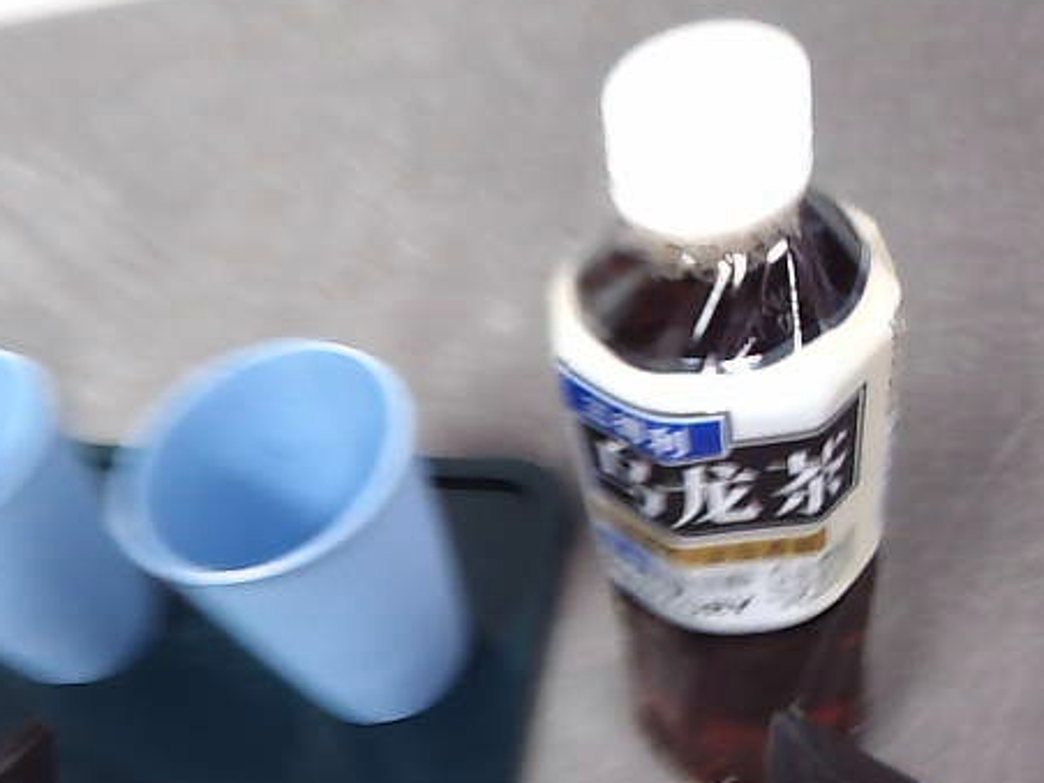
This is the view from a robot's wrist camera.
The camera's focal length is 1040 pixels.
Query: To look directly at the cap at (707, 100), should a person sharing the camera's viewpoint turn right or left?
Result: right
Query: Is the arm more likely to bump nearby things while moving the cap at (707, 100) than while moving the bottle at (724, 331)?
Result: no
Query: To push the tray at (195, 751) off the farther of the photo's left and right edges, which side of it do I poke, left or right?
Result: left
